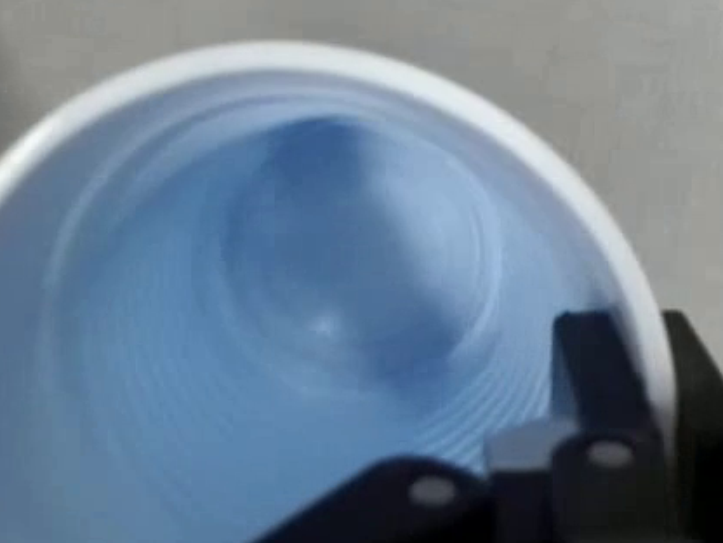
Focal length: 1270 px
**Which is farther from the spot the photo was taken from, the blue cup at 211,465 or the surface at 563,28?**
The surface at 563,28.

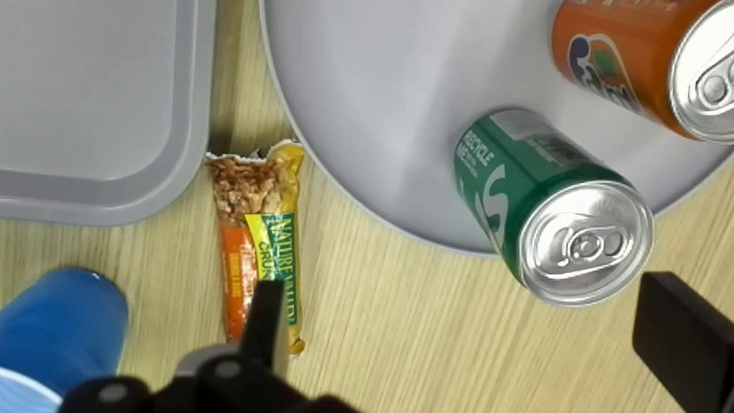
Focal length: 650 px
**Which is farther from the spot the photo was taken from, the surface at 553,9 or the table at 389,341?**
The table at 389,341.

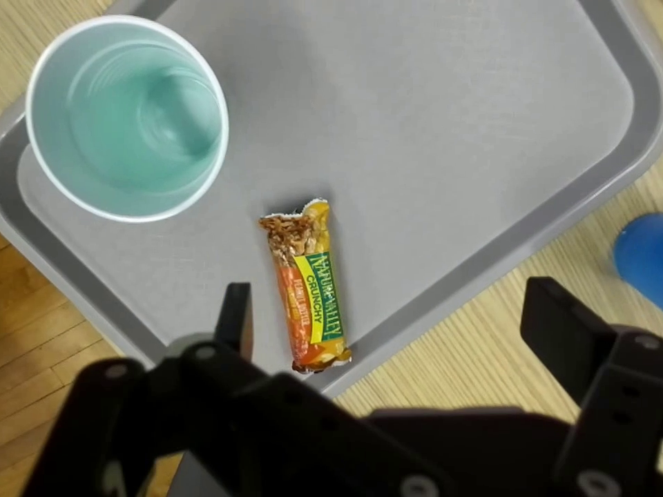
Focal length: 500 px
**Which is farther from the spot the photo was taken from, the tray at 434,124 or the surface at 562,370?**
The tray at 434,124.

